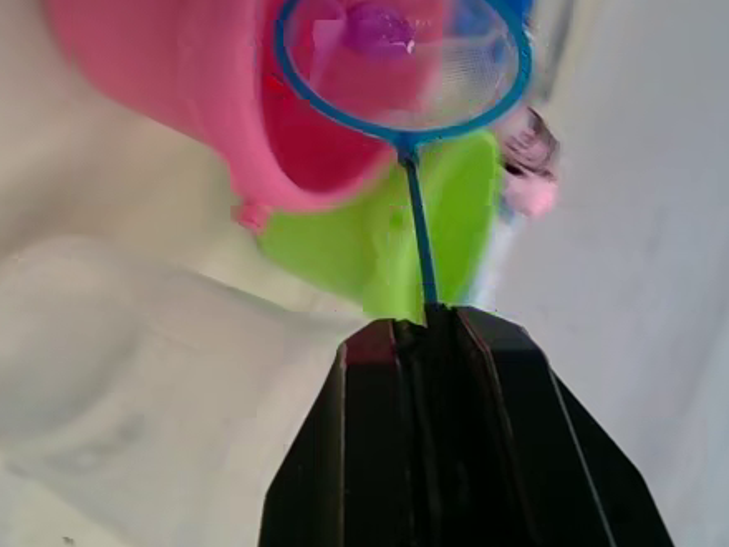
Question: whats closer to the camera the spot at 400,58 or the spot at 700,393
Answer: The spot at 400,58

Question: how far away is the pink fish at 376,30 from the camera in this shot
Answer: Roughly 177 mm

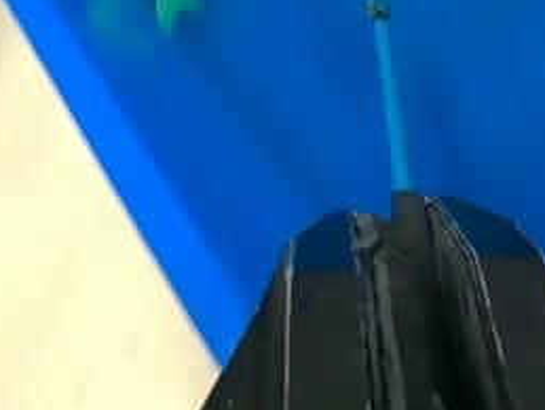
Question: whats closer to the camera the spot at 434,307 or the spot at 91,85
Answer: The spot at 434,307

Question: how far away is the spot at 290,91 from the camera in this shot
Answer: Roughly 207 mm

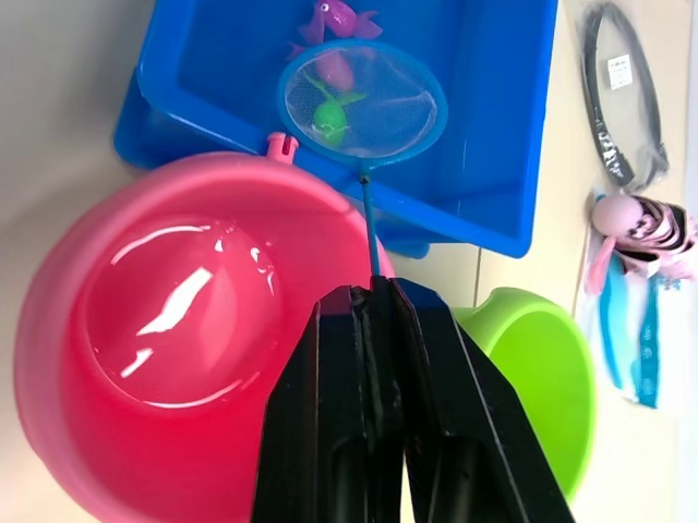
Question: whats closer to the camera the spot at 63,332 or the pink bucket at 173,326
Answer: The spot at 63,332

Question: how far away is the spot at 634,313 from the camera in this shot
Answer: Roughly 450 mm

